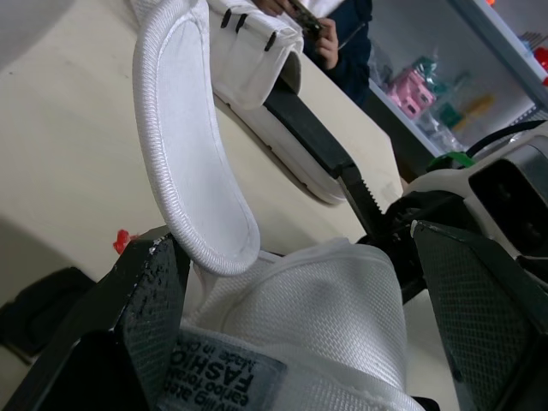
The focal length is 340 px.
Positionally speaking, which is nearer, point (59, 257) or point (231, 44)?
point (59, 257)

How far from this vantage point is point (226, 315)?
0.109 m

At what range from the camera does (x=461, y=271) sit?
0.077 m

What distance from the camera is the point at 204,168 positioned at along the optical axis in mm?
95

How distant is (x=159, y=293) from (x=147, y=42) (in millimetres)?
52

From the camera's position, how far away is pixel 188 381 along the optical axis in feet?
0.238

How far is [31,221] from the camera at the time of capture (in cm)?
12.5

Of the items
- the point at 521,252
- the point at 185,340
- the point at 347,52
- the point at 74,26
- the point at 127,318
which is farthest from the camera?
the point at 347,52

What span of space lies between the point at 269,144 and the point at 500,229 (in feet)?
0.595

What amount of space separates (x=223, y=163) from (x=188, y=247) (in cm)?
4.4

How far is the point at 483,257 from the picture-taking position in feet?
0.232

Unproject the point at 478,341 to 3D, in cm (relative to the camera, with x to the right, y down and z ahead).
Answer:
(4.2, 2.9, 7.0)

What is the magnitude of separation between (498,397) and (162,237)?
2.95 inches

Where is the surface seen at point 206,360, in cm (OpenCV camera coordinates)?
(-1.5, 3.4, 7.3)

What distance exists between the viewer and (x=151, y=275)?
2.64 inches

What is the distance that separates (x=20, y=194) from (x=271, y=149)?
195mm

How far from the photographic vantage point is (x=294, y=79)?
33.0cm

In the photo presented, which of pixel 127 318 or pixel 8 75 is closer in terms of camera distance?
pixel 127 318

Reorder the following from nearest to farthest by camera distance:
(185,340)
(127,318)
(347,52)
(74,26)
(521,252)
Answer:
1. (127,318)
2. (185,340)
3. (521,252)
4. (74,26)
5. (347,52)

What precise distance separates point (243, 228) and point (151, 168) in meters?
0.050

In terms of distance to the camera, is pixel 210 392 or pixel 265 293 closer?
pixel 210 392

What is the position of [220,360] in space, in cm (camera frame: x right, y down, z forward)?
(-1.3, 3.4, 7.4)

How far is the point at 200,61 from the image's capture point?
0.101 metres
